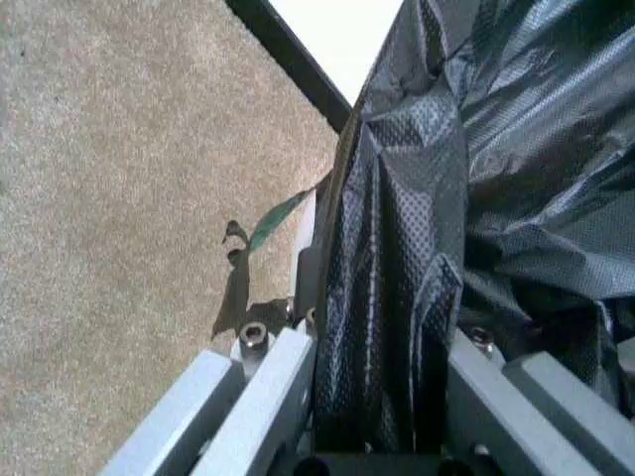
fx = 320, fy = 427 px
**For the log: distance between the trash bin at x=407, y=228 and the point at x=248, y=163?**
The estimated distance from the point at x=248, y=163 to the trash bin at x=407, y=228 is 41.4 centimetres.

**The bag at x=397, y=298 is how far from the camera?**
The range from the camera to the bag at x=397, y=298 is 7.6 centimetres.

**Does the gap between the lens and the point at x=285, y=155 exceed 33 centimetres? Return a boolean.**
true

**I want to know how far the point at x=488, y=416 is from the camera.**
As far as I can tell, the point at x=488, y=416 is 6.6 centimetres from the camera.

**For my depth test, please say which of the point at x=341, y=29 and the trash bin at x=407, y=228 is the farther object.**
Between the point at x=341, y=29 and the trash bin at x=407, y=228, the object deeper in the scene is the point at x=341, y=29.

**Need to know if the point at x=129, y=345 is further from the camera than the point at x=409, y=215. Return a boolean.**
true

